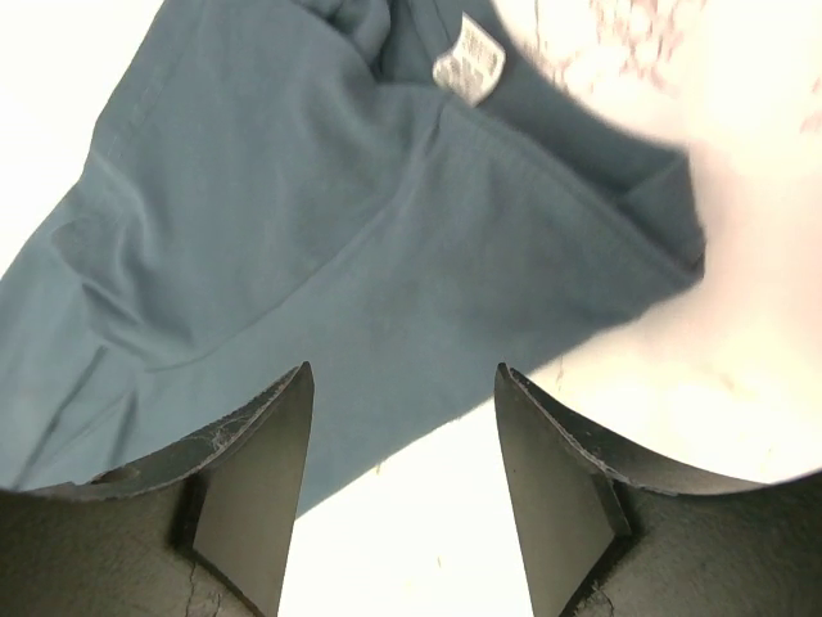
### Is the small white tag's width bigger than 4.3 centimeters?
nope

